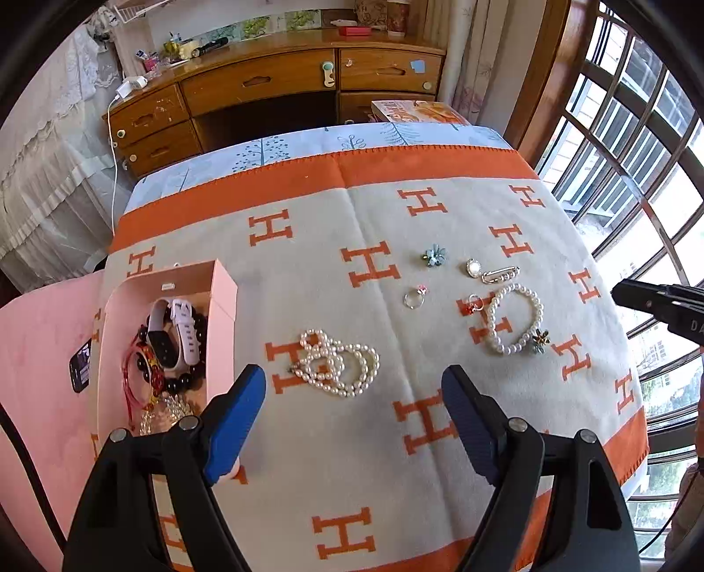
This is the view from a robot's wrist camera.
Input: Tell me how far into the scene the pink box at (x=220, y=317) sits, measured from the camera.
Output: approximately 20 centimetres
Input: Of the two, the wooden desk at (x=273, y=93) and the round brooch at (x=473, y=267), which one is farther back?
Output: the wooden desk
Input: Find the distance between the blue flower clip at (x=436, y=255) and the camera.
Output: approximately 25 centimetres
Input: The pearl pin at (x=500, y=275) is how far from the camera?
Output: approximately 25 centimetres
